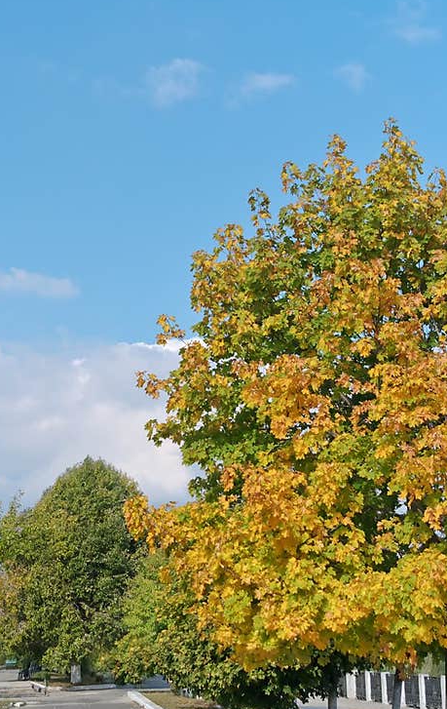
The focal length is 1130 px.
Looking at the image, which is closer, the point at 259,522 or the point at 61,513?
the point at 259,522

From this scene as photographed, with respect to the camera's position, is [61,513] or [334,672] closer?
[334,672]

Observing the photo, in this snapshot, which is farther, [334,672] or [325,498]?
[334,672]

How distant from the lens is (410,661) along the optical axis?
46.6 feet

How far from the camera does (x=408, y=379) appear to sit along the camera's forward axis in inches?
508

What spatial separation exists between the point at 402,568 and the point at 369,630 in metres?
1.13

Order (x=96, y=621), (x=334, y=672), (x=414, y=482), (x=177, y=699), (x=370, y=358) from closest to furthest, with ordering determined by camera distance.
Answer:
(x=414, y=482) → (x=370, y=358) → (x=334, y=672) → (x=177, y=699) → (x=96, y=621)

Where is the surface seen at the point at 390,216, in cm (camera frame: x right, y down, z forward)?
(222, -184, 1523)

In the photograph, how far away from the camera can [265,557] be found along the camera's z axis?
13.4 metres

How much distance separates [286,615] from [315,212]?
6.15 m

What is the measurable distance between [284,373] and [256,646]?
3.34m

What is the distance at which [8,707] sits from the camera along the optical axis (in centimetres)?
4380

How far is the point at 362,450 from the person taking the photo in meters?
13.6

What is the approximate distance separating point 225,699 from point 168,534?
26.2 feet

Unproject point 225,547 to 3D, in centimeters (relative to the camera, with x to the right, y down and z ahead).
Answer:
(2, 235, 1371)

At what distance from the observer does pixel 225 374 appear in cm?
1553

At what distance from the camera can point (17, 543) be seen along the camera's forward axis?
25863 mm

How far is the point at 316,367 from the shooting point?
1391 cm

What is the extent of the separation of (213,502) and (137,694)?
36715 millimetres

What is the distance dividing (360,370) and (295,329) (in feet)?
3.36

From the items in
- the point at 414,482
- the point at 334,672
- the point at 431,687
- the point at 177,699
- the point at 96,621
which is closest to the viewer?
the point at 414,482

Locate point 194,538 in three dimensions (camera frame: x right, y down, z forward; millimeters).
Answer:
(-380, 2402, 14687)

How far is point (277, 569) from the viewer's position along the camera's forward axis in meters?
13.3
